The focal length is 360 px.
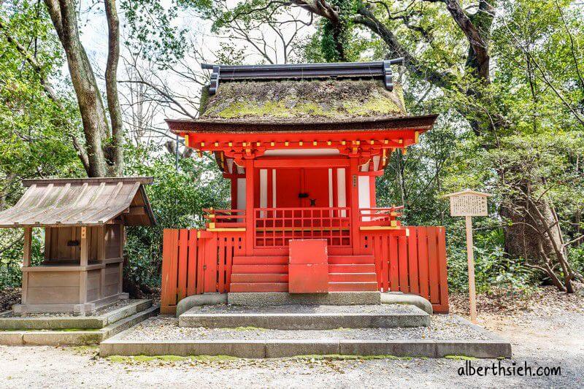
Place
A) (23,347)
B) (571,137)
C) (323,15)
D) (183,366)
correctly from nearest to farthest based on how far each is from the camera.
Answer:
(183,366) → (23,347) → (571,137) → (323,15)

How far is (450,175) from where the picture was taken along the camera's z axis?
35.0 ft

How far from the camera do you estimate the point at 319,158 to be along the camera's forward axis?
23.1 ft

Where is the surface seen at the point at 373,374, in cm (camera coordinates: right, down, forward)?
(92, 205, 408)

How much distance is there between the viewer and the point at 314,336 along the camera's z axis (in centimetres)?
507

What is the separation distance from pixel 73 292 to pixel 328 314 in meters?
4.16

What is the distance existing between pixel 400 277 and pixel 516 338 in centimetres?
198

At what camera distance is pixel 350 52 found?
14883 millimetres

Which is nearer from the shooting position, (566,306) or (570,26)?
(566,306)

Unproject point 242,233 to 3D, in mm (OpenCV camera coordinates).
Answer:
(-951, 747, 6934)

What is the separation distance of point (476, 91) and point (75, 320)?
11.8m

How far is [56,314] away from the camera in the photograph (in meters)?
5.81

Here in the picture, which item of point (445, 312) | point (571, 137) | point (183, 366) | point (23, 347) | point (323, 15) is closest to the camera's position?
point (183, 366)

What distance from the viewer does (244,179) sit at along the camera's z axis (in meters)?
9.23

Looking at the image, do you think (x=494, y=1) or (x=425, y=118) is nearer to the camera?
(x=425, y=118)

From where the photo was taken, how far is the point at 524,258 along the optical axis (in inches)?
390

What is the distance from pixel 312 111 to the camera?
752 centimetres

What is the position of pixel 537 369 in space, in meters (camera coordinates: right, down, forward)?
(2.92, 2.08, 4.27)

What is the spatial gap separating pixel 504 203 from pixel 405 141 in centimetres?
374

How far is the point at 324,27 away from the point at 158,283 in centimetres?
1192

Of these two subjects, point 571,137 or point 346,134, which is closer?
point 346,134

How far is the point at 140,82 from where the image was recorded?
16344mm

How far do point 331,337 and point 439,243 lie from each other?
305cm
